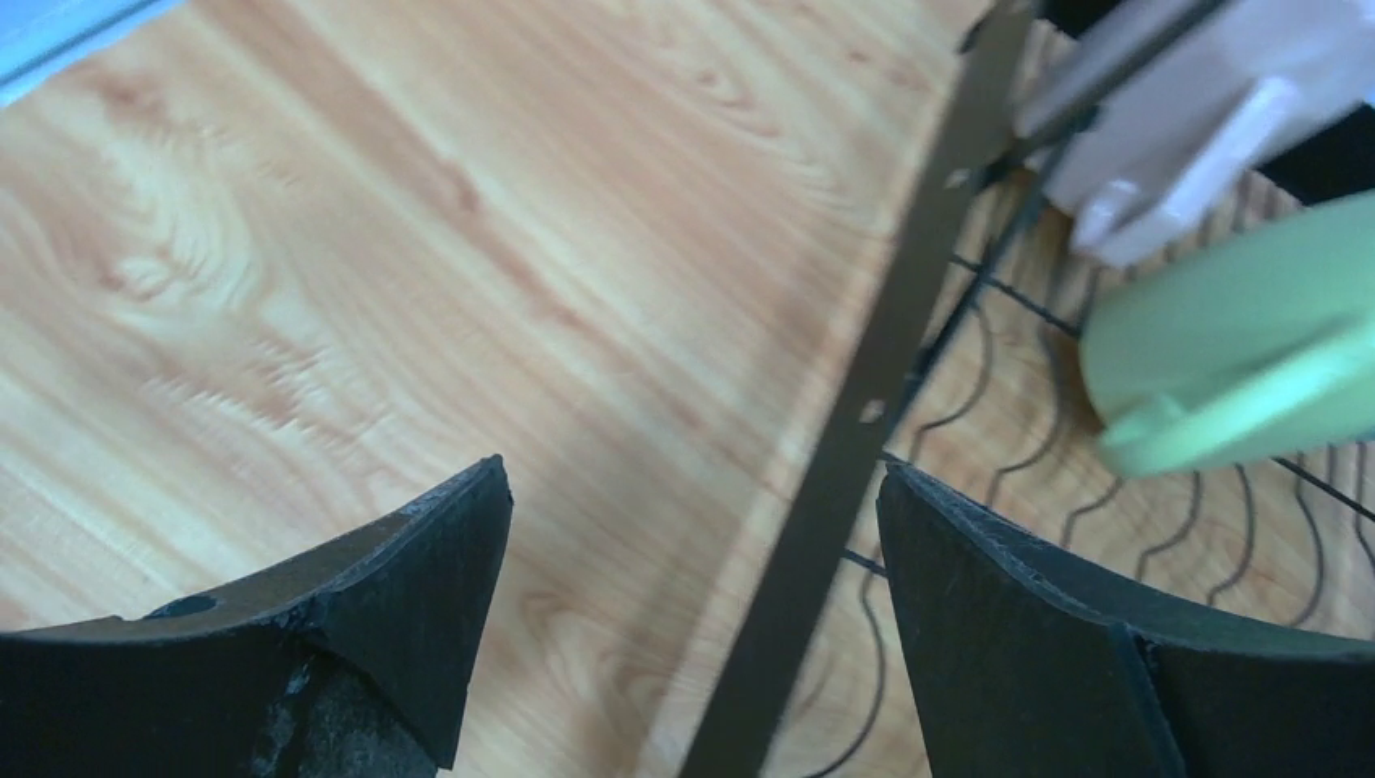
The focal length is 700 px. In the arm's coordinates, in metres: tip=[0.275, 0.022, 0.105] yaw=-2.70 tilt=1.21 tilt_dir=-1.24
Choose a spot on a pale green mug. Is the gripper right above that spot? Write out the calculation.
Pale green mug: pixel (1229, 344)
Where the gripper would land: (612, 528)
Gap right in the image ≈ 0.188 m
Gap up in the image ≈ 0.059 m
Image right, in the arm's axes = (cos(yaw), sin(yaw)) = (cos(-2.70), sin(-2.70)) = (-0.904, -0.427)
Image up, in the arm's axes = (-sin(yaw), cos(yaw)) = (0.427, -0.904)
Move = gap right × image right + gap up × image up = 0.188 × (-0.904, -0.427) + 0.059 × (0.427, -0.904) = (-0.145, -0.134) m
Goal = tip + move = (0.275, 0.022) + (-0.145, -0.134) = (0.130, -0.112) m
Distance to move = √((-0.145)² + (-0.134)²) = 0.197 m
Lined up (within 0.02 m)? 0.197 ≥ 0.02, so no
